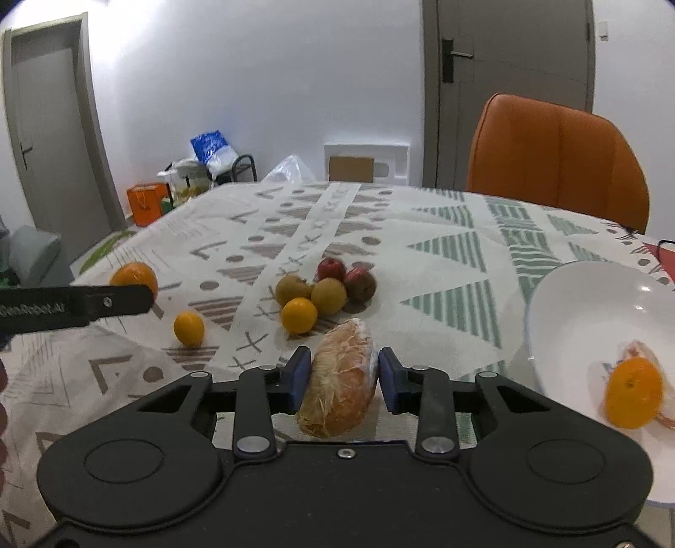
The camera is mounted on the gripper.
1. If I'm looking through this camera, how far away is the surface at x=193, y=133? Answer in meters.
1.787 meters
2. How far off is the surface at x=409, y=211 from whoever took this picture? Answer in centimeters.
36.4 centimeters
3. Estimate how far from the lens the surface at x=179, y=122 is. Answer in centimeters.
175.5 centimeters
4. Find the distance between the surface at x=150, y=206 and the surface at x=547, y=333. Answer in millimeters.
2608 millimeters
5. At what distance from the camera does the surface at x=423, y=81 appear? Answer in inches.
50.9 inches
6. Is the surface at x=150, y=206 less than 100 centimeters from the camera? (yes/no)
no
